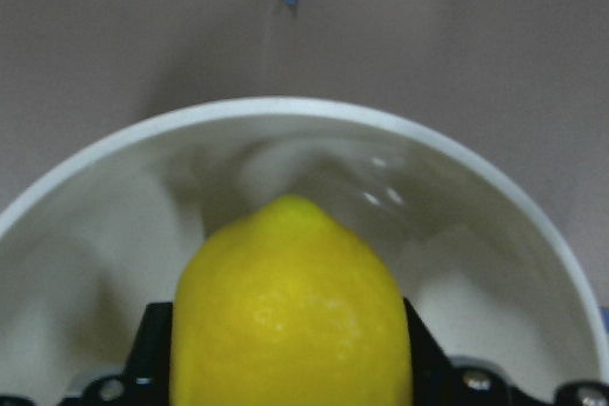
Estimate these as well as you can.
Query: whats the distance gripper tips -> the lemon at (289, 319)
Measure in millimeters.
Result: 41 mm
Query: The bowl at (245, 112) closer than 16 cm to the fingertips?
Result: yes
